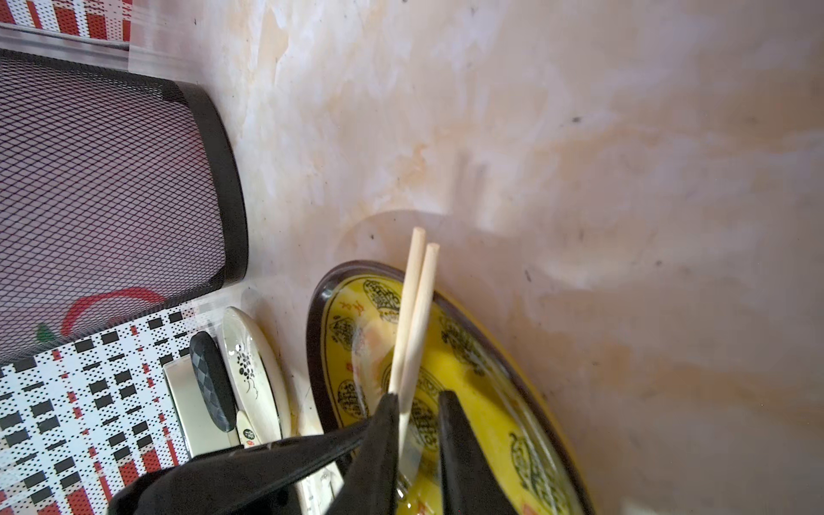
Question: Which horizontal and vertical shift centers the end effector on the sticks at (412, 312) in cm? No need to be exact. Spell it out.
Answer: zero centimetres to the left and three centimetres up

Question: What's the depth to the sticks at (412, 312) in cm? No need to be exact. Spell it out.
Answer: ten centimetres

